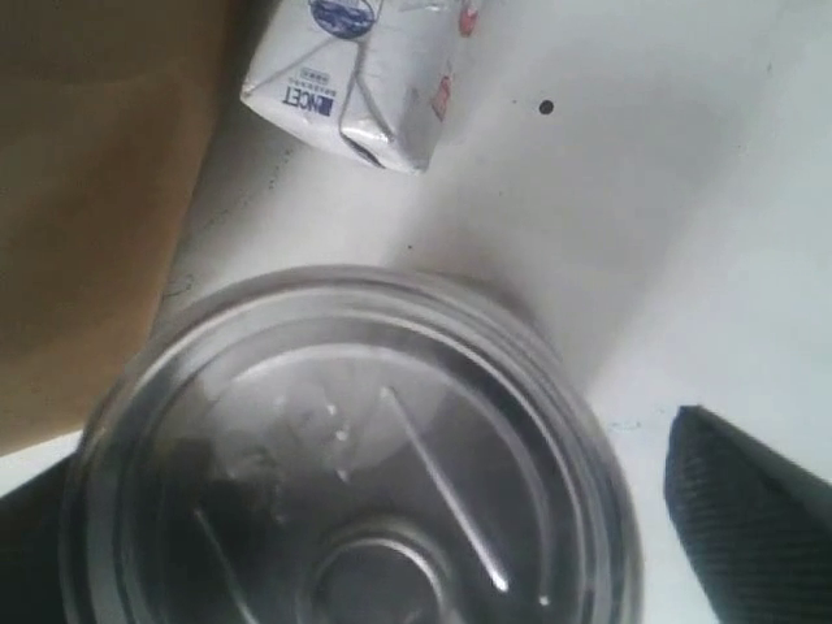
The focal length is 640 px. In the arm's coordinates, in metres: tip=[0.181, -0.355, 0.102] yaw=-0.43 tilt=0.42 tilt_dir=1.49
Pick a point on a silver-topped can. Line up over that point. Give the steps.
Silver-topped can: pixel (350, 442)
Spot straight below the gripper: (423, 453)
Offset right in the picture ≈ -0.005 m
Offset up in the picture ≈ 0.010 m
Picture right, in the arm's axes = (cos(yaw), sin(yaw)) = (cos(-0.43), sin(-0.43)) = (0.909, -0.417)
Picture up, in the arm's axes = (-sin(yaw), cos(yaw)) = (0.417, 0.909)
Move = offset right × picture right + offset up × picture up = -0.005 × (0.909, -0.417) + 0.010 × (0.417, 0.909) = (0.000, 0.011) m
Target = tip + move = (0.181, -0.355) + (0.000, 0.011) = (0.181, -0.344) m
Length of the move = √(0.000² + 0.011²) = 0.011 m
Already lined up (within 0.02 m)? 0.011 < 0.02, so yes
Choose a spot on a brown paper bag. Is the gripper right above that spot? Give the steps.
Brown paper bag: pixel (92, 194)
Spot straight below the gripper: (423, 453)
Offset right in the picture ≈ -0.075 m
Offset up in the picture ≈ 0.051 m
Picture right, in the arm's axes = (cos(yaw), sin(yaw)) = (cos(-0.43), sin(-0.43)) = (0.909, -0.417)
Picture up, in the arm's axes = (-sin(yaw), cos(yaw)) = (0.417, 0.909)
Move = offset right × picture right + offset up × picture up = -0.075 × (0.909, -0.417) + 0.051 × (0.417, 0.909) = (-0.047, 0.078) m
Target = tip + move = (0.181, -0.355) + (-0.047, 0.078) = (0.134, -0.277) m
Length of the move = √((-0.047)² + 0.078²) = 0.091 m
Lined up (within 0.02 m)? 0.091 ≥ 0.02, so no
